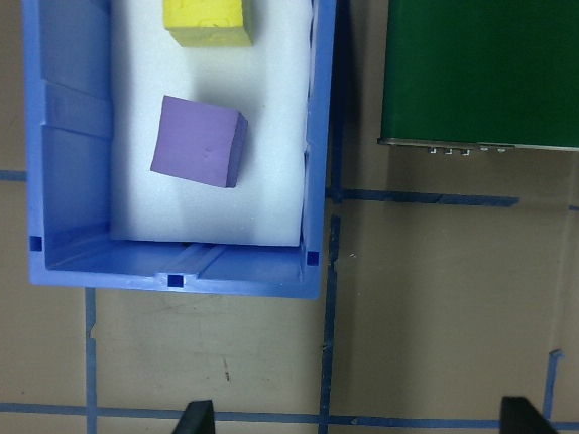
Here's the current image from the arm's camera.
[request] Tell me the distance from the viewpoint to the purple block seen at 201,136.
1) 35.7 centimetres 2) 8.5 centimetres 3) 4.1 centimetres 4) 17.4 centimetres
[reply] 1
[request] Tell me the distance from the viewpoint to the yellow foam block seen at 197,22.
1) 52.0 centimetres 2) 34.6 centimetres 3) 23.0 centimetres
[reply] 2
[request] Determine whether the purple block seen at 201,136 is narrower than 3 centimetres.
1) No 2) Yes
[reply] 1
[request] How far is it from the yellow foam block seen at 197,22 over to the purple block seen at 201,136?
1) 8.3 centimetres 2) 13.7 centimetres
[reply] 1
